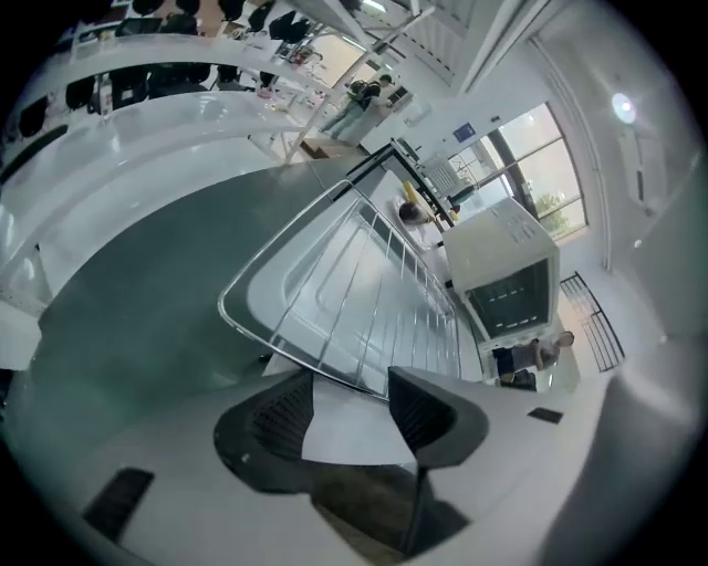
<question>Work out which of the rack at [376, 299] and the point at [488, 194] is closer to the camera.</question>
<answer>rack at [376, 299]</answer>
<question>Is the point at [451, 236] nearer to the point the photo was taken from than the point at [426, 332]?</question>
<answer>no</answer>
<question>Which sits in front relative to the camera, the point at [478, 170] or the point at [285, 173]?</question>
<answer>point at [285, 173]</answer>
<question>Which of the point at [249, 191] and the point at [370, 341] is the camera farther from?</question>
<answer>point at [249, 191]</answer>
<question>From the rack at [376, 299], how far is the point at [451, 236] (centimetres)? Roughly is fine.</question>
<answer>44</answer>
